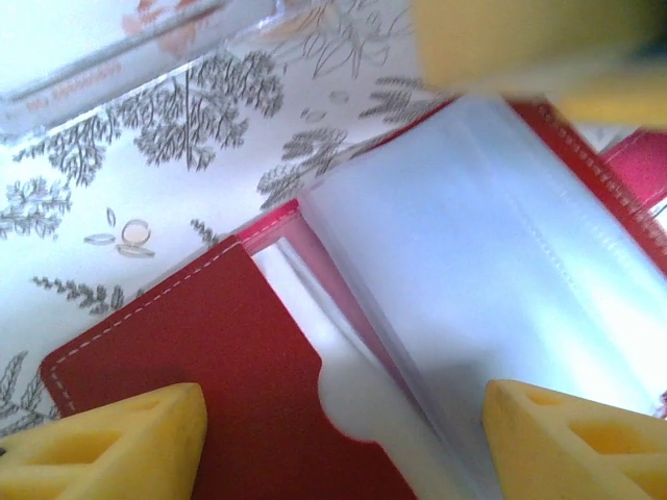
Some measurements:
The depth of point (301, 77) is 12.6 centimetres.
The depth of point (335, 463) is 9.7 centimetres.
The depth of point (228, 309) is 10.6 centimetres.
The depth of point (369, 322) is 11.0 centimetres.
